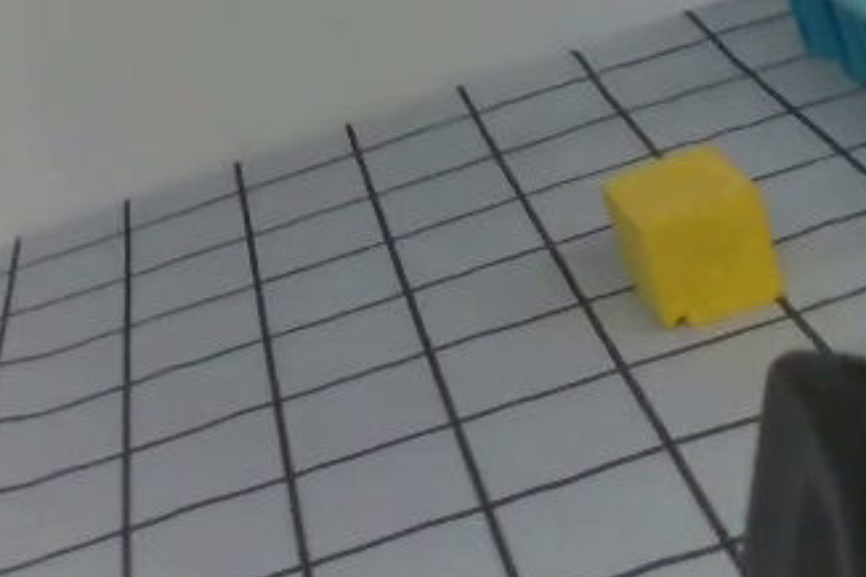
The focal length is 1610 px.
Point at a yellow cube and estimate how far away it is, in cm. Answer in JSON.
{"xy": [689, 214], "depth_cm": 46.7}
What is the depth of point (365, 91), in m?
0.700
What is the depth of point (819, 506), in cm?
9.7
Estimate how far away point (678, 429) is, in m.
0.434
